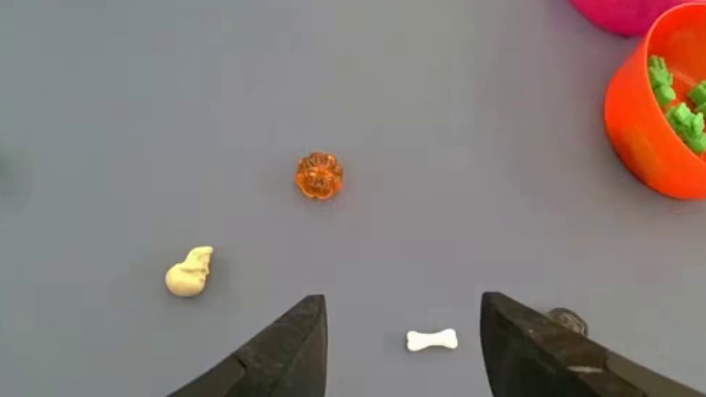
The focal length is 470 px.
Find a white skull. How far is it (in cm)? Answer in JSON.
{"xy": [189, 274], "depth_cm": 19.8}
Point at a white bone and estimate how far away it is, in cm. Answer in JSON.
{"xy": [432, 340], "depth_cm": 22.2}
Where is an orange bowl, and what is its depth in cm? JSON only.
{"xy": [676, 161], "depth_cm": 25.0}
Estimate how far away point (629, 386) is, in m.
0.063
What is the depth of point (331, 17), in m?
0.263
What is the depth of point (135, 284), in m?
0.202
